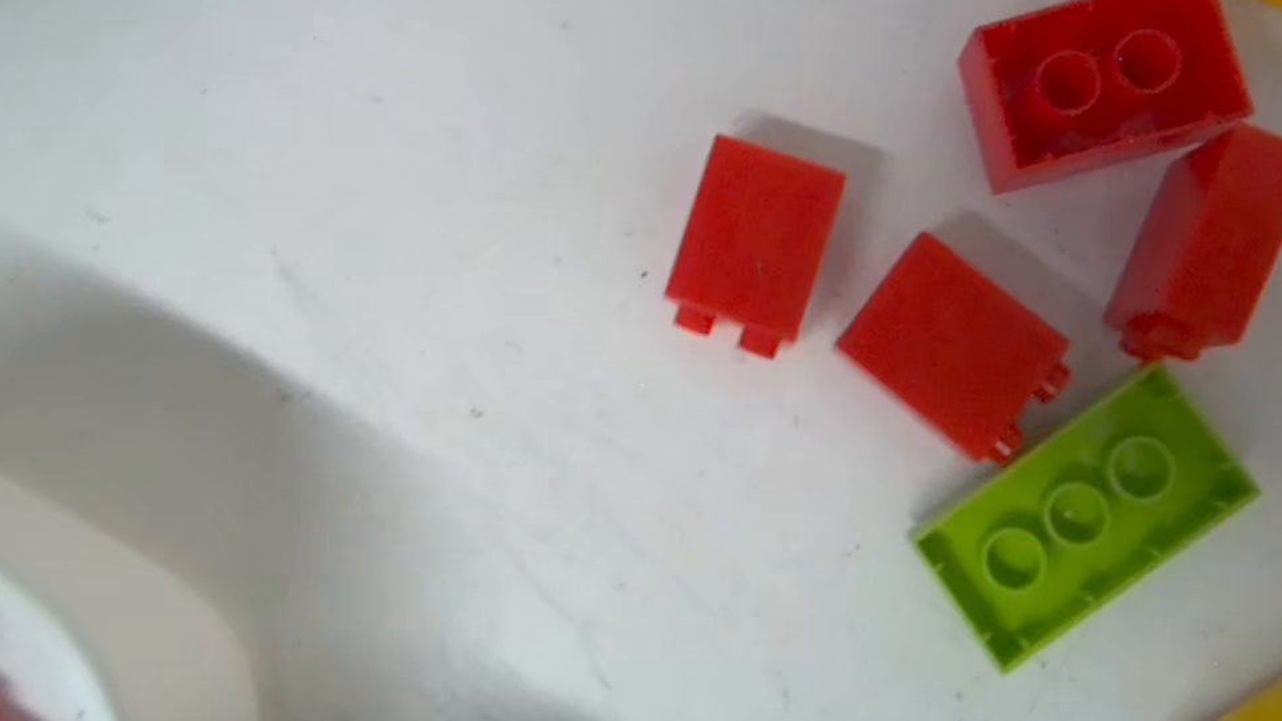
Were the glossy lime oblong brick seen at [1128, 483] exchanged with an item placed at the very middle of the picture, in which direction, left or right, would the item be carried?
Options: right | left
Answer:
right
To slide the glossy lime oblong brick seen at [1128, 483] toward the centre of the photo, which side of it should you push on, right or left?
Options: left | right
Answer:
right
